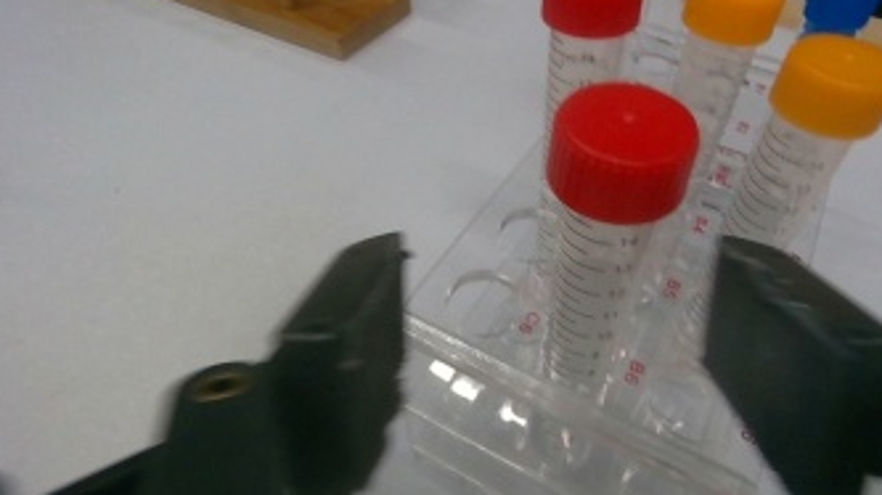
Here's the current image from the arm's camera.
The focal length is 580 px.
Suppose the red cap located at (x=626, y=133) moved straight down the image without any sideways drift. Would it end up in the right half of the frame? yes
Does the red cap located at (x=626, y=133) come after or before the image centre in a right-to-left scan? before
